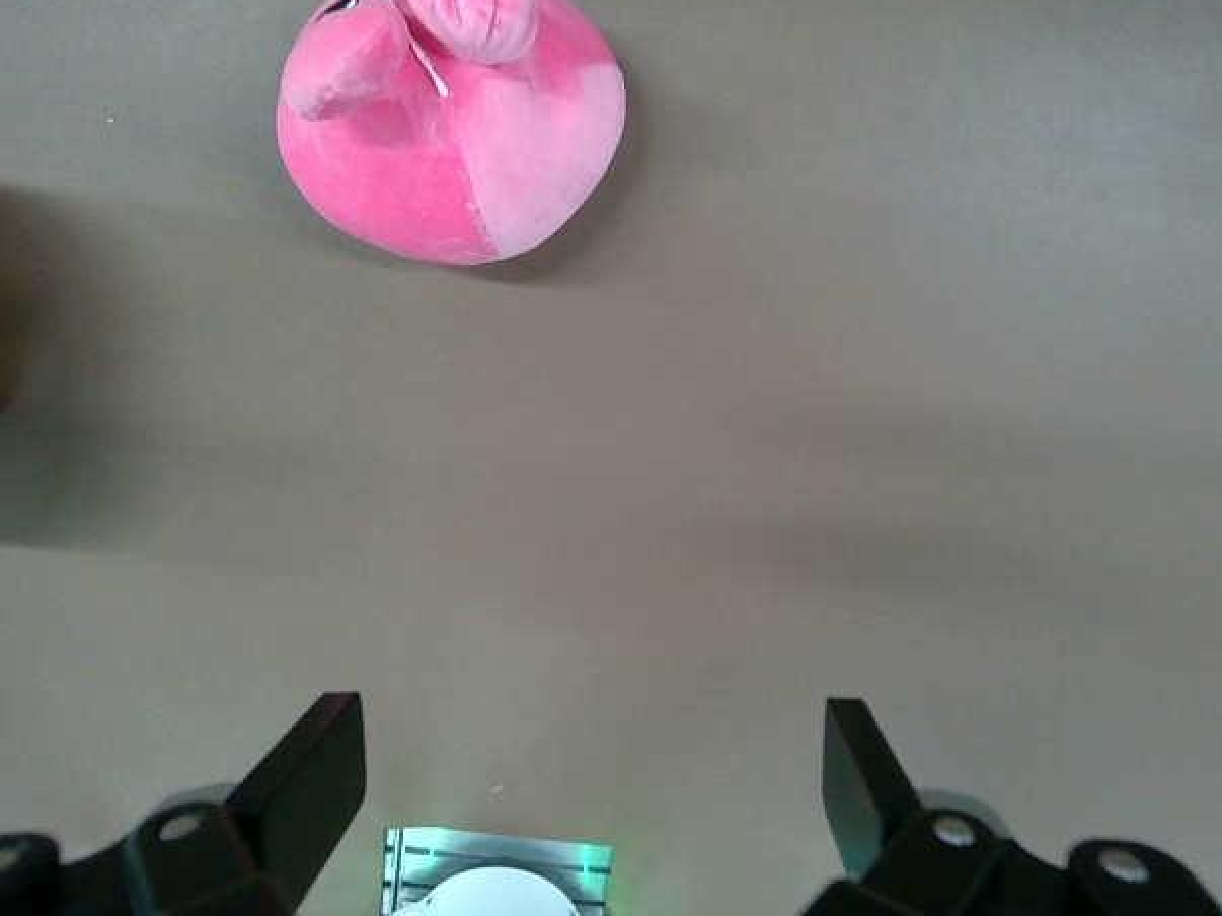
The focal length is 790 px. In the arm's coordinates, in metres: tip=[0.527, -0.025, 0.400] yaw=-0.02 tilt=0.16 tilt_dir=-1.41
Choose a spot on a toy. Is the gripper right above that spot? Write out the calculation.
Toy: pixel (452, 116)
Spot straight below the gripper: (615, 365)
Offset right in the picture ≈ -0.072 m
Offset up in the picture ≈ 0.148 m
Picture right, in the arm's axes = (cos(yaw), sin(yaw)) = (cos(-0.02), sin(-0.02)) = (1.000, -0.020)
Picture up, in the arm's axes = (-sin(yaw), cos(yaw)) = (0.020, 1.000)
Move = offset right * picture right + offset up * picture up = -0.072 * (1.000, -0.020) + 0.148 * (0.020, 1.000) = (-0.069, 0.149) m
Target = tip + move = (0.527, -0.025) + (-0.069, 0.149) = (0.458, 0.124) m
Distance to move = sqrt((-0.069)^2 + 0.149^2) = 0.164 m
Lined up (within 0.02 m)? 0.164 >= 0.02, so no
